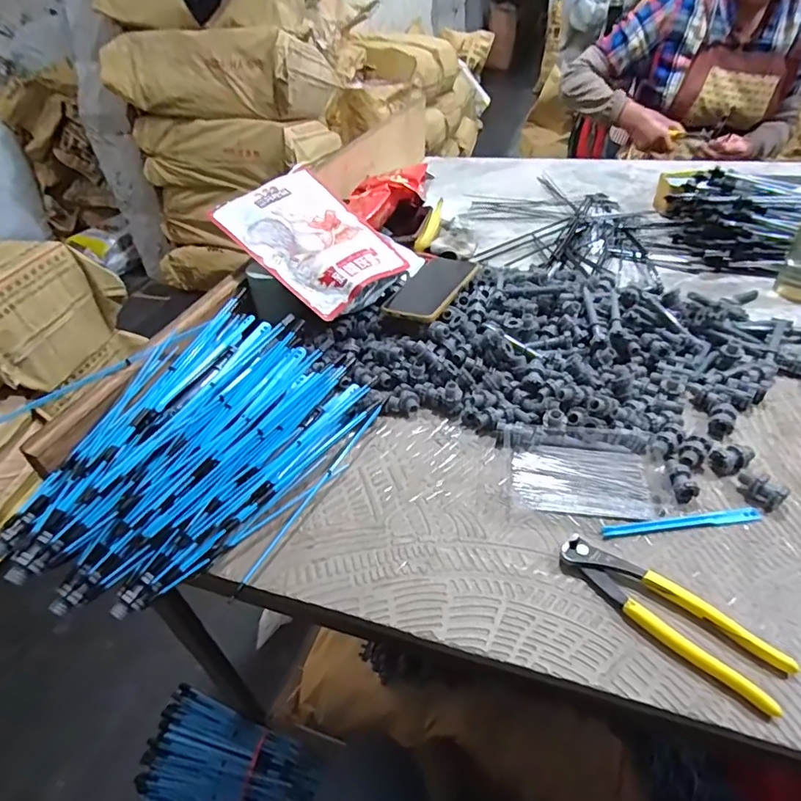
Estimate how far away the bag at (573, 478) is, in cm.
49.9
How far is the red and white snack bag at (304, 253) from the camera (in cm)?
69.9
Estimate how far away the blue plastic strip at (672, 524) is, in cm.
45.3
